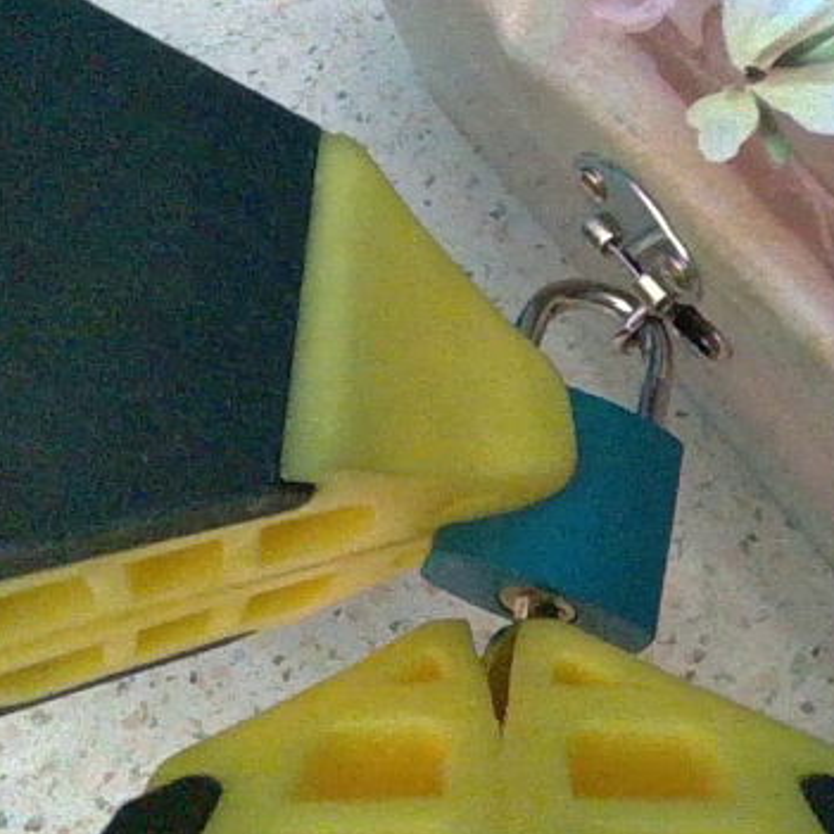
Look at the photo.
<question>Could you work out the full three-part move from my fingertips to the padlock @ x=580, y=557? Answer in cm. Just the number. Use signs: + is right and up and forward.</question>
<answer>(+0.8, +0.7, +0.9)</answer>
